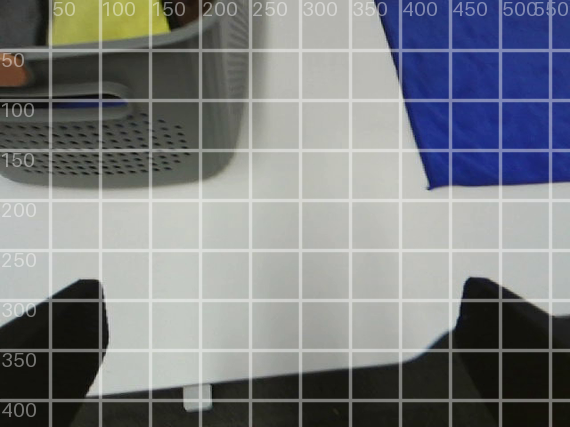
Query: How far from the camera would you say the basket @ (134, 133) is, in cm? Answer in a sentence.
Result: It's roughly 34.4 cm from the lens.
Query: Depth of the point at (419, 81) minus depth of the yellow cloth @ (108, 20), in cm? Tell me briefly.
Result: Approximately 8.0 cm.
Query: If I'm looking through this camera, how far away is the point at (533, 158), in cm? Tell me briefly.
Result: Maybe 44.3 cm.
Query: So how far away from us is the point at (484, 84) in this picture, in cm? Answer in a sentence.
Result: I'd estimate 48.4 cm.
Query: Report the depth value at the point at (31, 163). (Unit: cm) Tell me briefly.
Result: 38.5 cm from the camera.
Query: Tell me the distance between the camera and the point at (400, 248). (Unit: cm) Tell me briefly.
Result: Roughly 39.8 cm.
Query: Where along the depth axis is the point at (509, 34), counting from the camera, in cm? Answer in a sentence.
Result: I'd say 52.1 cm.
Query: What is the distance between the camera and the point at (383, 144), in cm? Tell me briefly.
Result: Estimated at 45.1 cm.
